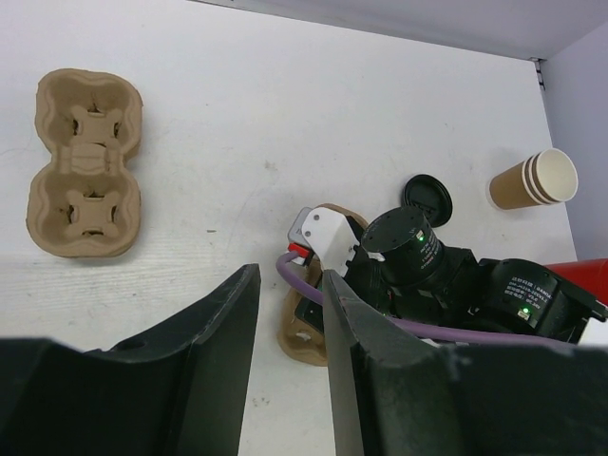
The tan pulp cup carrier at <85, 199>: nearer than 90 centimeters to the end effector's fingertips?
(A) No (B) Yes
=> (B) Yes
